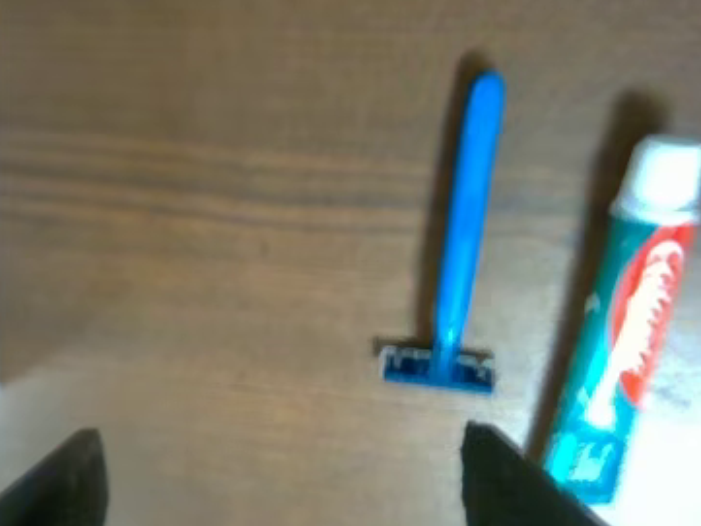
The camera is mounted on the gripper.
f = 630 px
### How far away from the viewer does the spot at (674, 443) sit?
25.3 cm

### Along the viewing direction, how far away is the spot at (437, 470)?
26.7 cm

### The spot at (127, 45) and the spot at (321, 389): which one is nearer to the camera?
The spot at (127, 45)

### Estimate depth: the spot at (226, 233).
23.6 cm

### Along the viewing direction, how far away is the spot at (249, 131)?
22.1 cm

